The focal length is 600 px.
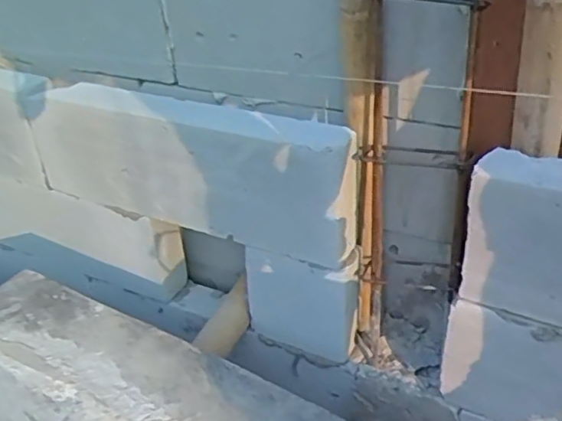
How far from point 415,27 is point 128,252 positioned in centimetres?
68.4

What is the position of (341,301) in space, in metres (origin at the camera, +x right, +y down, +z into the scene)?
(0.099, 0.149, 0.979)

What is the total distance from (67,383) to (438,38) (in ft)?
2.16

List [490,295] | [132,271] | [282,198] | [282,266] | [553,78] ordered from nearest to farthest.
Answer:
1. [553,78]
2. [490,295]
3. [282,198]
4. [282,266]
5. [132,271]

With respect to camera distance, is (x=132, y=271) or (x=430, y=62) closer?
(x=430, y=62)

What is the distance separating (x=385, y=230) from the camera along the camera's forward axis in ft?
3.16

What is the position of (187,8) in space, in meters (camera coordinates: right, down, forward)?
(-0.143, -0.311, 0.921)

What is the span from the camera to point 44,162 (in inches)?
44.85

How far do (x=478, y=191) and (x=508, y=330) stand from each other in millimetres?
215

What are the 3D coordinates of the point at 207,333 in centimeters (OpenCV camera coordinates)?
(-12.6, 21.2, 102.8)

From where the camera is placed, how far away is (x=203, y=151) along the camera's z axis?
906mm

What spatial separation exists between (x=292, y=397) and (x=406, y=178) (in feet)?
1.22

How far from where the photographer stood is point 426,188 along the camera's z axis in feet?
3.03

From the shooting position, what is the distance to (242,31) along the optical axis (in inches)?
35.47

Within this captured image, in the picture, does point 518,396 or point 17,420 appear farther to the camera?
point 518,396

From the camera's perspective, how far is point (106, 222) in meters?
1.13

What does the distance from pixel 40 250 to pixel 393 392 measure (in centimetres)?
82.5

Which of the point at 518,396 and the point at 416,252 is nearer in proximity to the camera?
the point at 518,396

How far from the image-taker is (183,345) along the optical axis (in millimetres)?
832

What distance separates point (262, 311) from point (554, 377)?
1.543 feet

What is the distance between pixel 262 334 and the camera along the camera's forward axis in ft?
3.52

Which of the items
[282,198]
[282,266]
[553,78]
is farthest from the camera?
[282,266]

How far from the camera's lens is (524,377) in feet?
2.67
